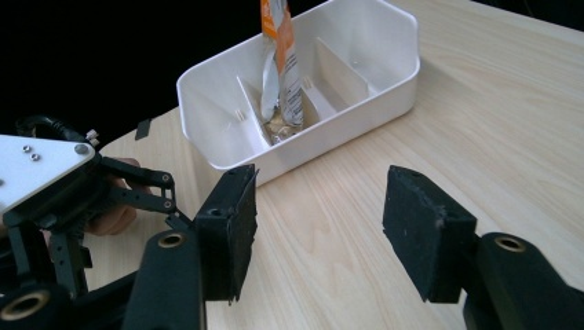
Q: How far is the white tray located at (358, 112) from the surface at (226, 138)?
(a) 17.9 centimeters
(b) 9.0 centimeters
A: (a)
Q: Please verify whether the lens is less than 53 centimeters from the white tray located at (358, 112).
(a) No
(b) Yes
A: (b)
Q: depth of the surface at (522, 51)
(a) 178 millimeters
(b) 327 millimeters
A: (b)
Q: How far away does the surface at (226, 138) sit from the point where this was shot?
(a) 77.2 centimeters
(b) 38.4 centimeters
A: (b)
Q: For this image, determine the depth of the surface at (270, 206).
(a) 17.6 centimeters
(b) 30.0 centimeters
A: (b)
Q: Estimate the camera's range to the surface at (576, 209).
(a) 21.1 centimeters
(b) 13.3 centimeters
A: (a)
